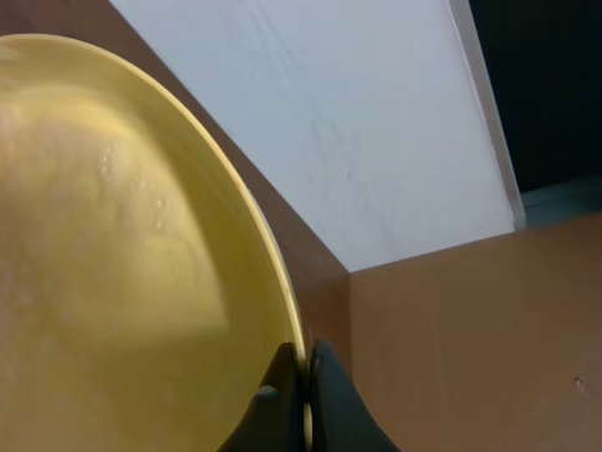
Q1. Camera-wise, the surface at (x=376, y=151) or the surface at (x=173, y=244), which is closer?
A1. the surface at (x=173, y=244)

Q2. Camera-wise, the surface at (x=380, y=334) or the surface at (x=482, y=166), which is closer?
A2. the surface at (x=482, y=166)

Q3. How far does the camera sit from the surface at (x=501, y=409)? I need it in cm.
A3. 65.7cm

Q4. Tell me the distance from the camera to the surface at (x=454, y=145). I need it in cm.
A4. 69.1cm

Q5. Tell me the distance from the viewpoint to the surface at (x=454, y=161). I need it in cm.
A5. 71.8cm

